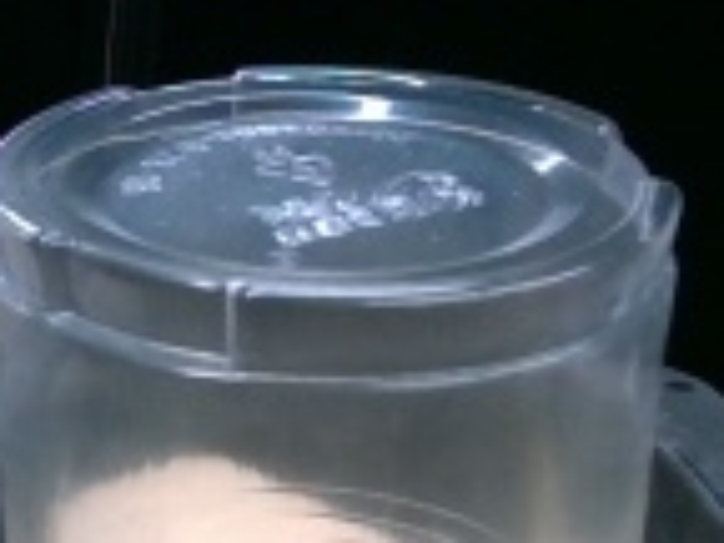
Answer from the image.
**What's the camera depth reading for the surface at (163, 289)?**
Approx. 6.6 centimetres.

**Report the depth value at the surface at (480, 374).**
Approx. 6.8 centimetres.

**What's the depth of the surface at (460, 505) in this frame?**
Approx. 7.1 centimetres.

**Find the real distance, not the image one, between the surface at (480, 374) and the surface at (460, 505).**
Approx. 0.9 centimetres.

